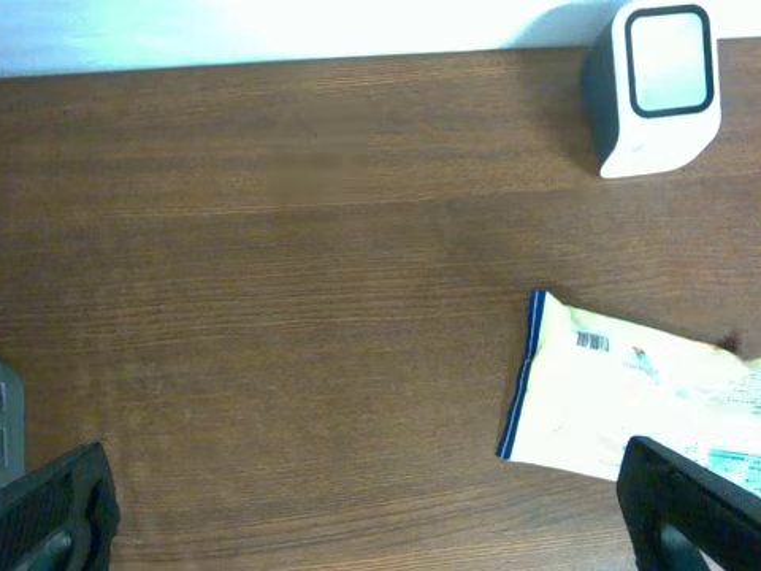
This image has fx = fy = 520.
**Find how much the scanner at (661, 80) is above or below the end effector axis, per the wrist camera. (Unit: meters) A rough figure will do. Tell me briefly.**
0.04 metres up in the tool frame.

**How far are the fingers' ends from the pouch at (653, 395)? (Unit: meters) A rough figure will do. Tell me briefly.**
About 0.40 metres straight-line.

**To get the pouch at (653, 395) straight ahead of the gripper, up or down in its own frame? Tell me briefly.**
Move the gripper down.

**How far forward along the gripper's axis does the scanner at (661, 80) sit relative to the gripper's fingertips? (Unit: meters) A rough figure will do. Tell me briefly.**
Approx. 0.37 metres.

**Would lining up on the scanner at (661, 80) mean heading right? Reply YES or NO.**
YES

